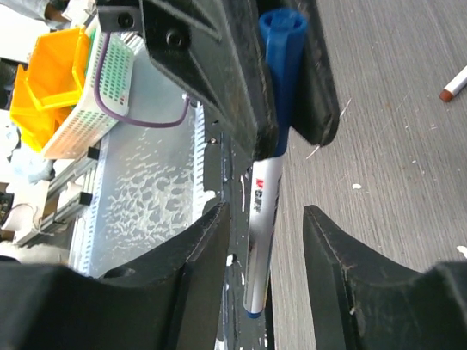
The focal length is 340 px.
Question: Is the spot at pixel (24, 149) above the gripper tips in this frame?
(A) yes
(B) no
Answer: (A) yes

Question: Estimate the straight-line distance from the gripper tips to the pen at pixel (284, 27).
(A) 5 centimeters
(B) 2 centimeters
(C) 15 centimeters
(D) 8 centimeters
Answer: (D) 8 centimeters

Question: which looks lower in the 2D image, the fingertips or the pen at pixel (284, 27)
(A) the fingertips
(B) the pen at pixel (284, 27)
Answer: (A) the fingertips

